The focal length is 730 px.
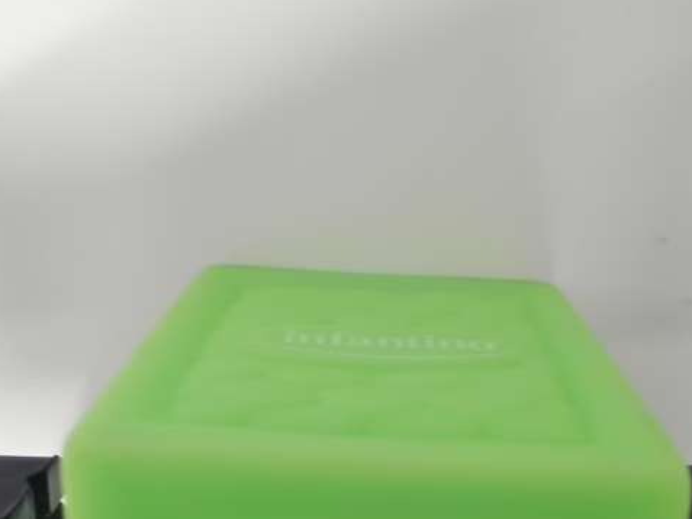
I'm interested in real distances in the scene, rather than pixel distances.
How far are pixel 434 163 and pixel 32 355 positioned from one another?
70 millimetres

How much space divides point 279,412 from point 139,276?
2.07 inches

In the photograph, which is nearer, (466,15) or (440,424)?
(440,424)

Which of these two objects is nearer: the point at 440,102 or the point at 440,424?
the point at 440,424

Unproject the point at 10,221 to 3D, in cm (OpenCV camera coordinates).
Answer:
(-5.0, -0.6, 11.3)

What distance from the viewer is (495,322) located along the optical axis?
3.66 inches

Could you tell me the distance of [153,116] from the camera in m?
0.108

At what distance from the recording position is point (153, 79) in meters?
0.107

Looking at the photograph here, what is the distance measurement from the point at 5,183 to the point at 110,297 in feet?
0.074

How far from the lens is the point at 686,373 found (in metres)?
0.115

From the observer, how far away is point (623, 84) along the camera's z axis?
104mm

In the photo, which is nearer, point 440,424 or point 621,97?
point 440,424

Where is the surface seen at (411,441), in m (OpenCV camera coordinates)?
(0.006, 0.017, 0.066)

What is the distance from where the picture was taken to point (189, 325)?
0.290ft

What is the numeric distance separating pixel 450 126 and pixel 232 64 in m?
0.032

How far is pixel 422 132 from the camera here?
10.7 cm

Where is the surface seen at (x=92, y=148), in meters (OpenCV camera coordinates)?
(-0.037, -0.016, 0.110)

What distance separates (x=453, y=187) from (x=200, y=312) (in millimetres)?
42

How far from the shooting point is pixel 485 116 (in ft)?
0.348

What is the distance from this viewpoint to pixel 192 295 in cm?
9.8

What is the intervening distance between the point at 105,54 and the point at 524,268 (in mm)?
68
